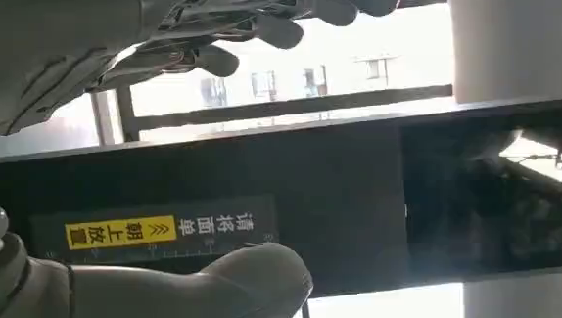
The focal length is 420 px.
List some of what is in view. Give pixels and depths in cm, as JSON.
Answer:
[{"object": "black post", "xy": [444, 179], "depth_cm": 31.8}]

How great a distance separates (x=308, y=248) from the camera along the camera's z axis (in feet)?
1.05

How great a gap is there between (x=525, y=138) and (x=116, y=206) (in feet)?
1.02

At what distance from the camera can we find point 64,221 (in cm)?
31.4

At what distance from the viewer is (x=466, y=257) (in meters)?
0.33

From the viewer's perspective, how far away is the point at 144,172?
1.016 ft

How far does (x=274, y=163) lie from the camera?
12.26 inches

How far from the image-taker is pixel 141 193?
0.31 m

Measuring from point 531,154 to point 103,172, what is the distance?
0.32 meters

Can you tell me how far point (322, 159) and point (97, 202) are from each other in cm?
17.0

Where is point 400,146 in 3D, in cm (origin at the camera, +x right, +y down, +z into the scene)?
(8.9, -1.0, 31.4)

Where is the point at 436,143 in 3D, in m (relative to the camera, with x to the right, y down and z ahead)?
(0.116, -0.012, 0.315)

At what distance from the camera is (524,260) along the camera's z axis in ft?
1.07

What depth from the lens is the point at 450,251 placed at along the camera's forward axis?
0.32 metres

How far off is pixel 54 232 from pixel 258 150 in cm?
16.6
